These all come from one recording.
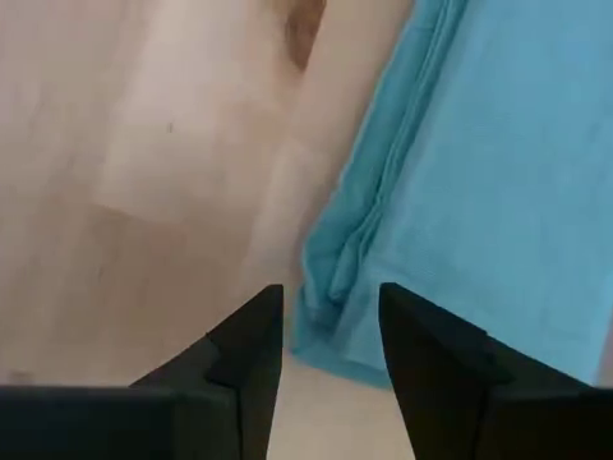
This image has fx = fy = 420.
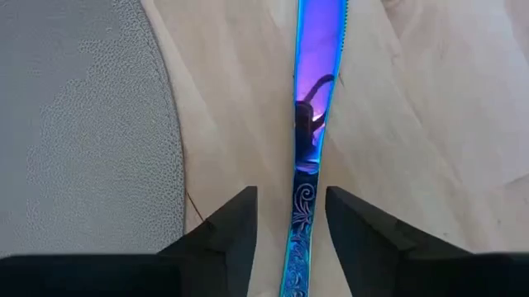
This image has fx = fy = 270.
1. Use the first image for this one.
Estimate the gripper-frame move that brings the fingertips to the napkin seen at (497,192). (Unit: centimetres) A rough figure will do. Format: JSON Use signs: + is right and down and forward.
{"right_cm": 6, "down_cm": -2, "forward_cm": 4}
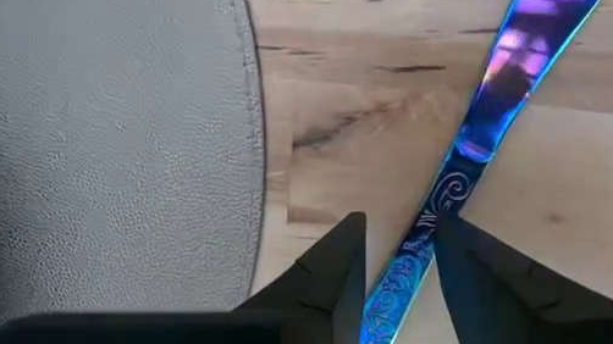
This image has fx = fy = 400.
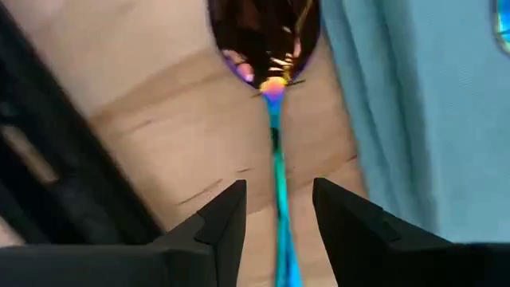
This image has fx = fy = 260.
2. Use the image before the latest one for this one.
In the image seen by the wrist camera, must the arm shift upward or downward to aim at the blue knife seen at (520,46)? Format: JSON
{"value": "up"}
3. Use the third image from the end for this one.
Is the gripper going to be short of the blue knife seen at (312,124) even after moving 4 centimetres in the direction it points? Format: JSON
{"value": false}
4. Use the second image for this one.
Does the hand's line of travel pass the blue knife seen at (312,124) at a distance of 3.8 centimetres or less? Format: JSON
{"value": true}
